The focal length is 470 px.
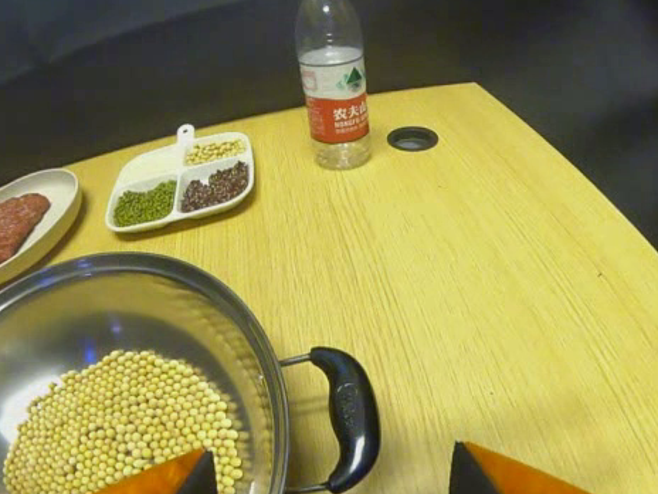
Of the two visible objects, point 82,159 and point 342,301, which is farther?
point 82,159

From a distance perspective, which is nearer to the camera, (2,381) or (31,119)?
(2,381)

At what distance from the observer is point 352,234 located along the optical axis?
37.1 cm

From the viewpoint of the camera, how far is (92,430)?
0.24 metres

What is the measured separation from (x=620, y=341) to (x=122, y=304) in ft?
1.11

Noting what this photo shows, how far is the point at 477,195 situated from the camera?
1.277 feet

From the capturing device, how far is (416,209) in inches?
15.21

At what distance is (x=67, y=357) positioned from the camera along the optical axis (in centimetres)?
28.2

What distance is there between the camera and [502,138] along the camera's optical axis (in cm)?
46.2

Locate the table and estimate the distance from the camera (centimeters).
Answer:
(550, 318), 27.7 centimeters

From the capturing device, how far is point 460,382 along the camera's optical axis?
25.2 cm

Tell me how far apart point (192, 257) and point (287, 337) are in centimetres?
13.5

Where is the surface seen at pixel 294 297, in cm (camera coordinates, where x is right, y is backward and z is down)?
(-2.5, -32.6, 4.1)

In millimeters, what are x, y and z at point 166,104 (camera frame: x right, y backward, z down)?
(-208, -536, -211)

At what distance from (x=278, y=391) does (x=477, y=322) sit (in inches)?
6.04

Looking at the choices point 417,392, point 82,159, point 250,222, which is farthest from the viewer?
point 82,159

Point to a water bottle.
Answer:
[335, 67]

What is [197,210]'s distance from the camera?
399mm

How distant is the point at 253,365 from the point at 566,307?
213 mm
